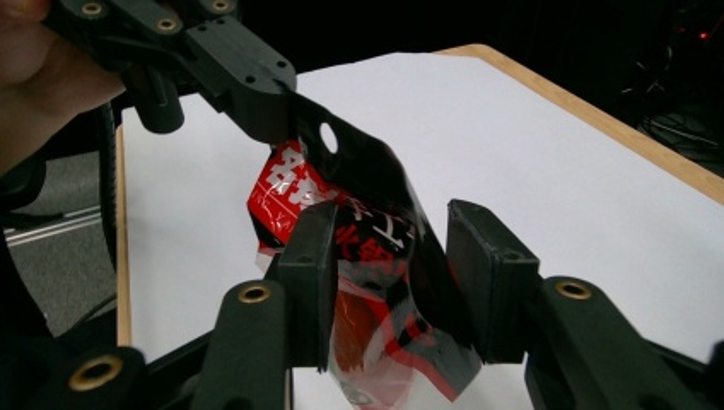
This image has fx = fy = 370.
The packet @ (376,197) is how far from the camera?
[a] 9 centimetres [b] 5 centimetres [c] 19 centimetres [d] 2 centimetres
a

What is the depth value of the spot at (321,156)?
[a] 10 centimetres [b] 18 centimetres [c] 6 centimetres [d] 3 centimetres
a

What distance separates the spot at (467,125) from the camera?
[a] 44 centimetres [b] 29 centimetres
a

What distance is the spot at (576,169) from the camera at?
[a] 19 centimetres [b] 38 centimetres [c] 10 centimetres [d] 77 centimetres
b

